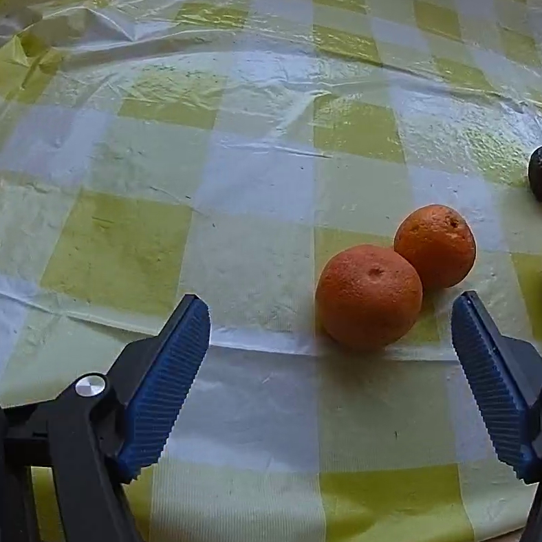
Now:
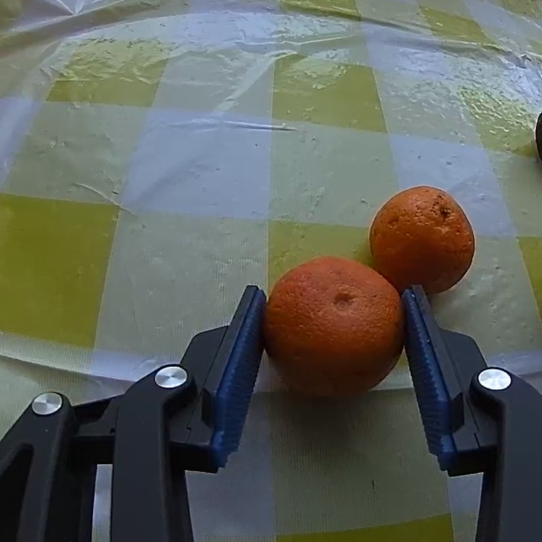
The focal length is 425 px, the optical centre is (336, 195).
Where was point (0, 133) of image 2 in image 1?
[77, 138]
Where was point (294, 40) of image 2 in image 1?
[327, 81]
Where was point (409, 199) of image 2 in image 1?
[427, 212]
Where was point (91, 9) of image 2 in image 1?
[150, 38]
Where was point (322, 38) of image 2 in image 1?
[351, 81]
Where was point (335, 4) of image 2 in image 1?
[360, 51]
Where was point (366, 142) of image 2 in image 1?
[389, 170]
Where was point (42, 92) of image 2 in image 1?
[113, 107]
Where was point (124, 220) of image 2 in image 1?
[197, 219]
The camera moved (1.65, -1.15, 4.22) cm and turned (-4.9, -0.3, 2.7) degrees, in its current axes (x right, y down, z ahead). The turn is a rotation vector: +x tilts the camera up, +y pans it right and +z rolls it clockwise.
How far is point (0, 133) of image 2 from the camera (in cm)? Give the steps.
In image 1: (77, 138)
Lens distortion: too large to triangulate
Depth: about 14.7 cm
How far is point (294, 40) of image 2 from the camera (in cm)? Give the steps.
In image 1: (327, 81)
Lens distortion: too large to triangulate
Depth: about 24.1 cm
